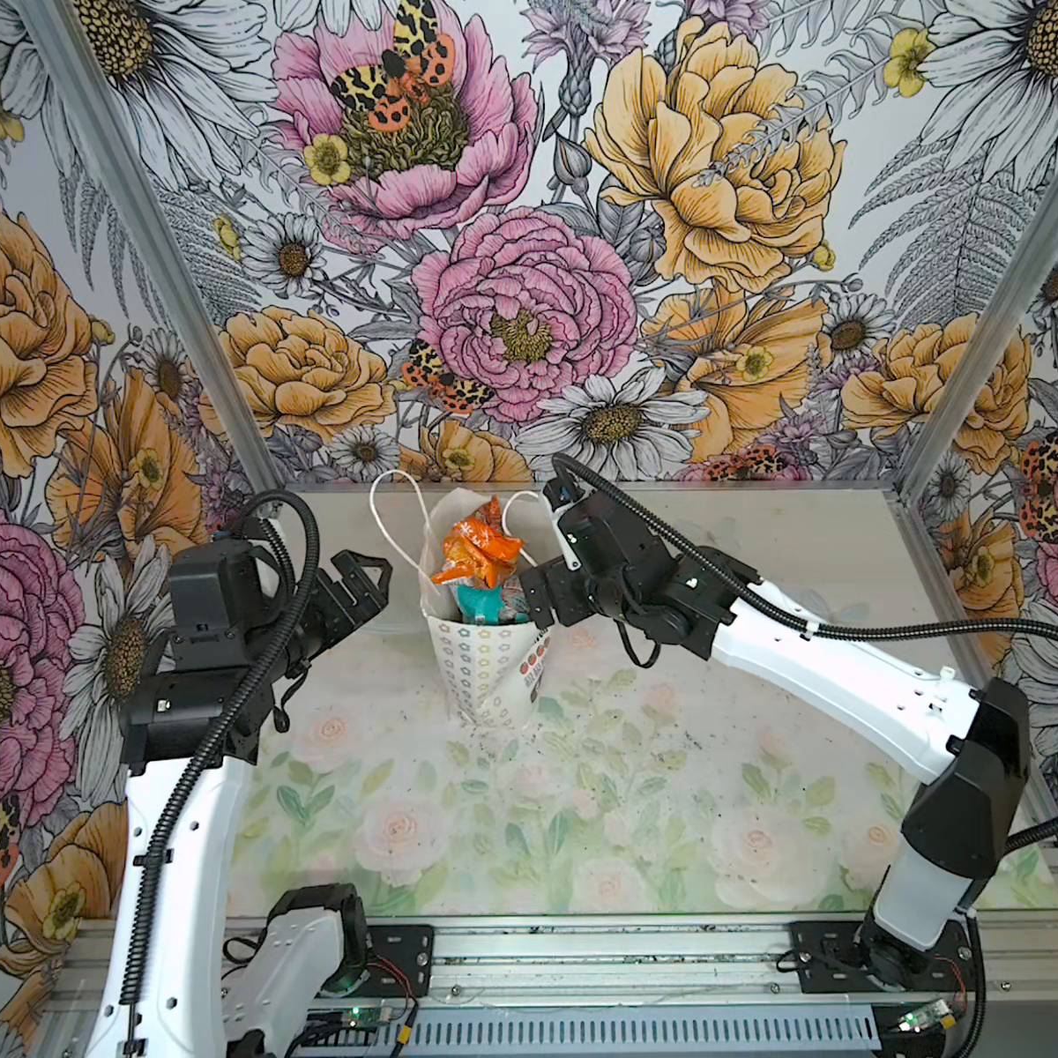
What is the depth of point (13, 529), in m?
0.69
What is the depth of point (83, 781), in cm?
78.6
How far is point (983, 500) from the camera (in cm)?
107.5
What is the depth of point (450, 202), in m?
0.89
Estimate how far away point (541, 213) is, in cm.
90.7
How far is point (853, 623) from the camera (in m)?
1.05
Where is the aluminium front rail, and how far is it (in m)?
(479, 962), 0.768 m
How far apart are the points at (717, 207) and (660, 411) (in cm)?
33.8
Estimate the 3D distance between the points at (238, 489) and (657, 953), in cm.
97.4
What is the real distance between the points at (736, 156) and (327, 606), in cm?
74.5
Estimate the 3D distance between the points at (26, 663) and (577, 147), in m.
0.87
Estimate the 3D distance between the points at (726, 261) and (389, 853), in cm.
91.4
